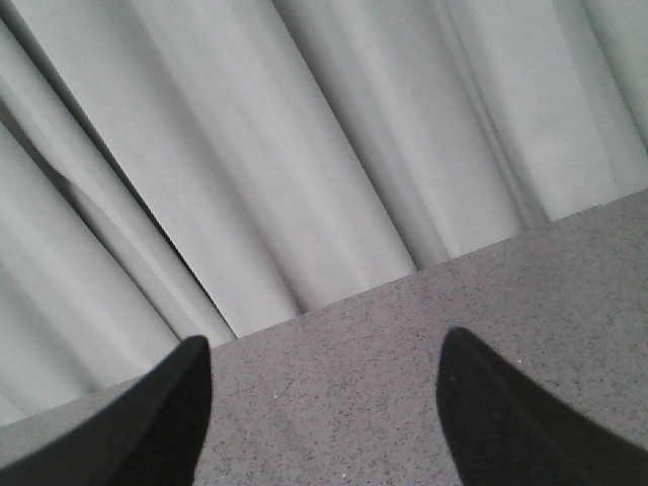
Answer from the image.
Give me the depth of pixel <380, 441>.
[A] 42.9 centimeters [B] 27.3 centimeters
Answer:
A
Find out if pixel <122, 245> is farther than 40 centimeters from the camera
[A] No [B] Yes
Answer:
B
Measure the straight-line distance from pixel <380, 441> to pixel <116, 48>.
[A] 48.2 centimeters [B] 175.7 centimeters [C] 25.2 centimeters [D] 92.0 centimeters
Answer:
A
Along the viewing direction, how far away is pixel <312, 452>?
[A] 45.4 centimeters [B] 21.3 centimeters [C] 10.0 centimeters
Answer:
A
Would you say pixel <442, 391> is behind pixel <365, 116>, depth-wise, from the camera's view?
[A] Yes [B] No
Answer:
B
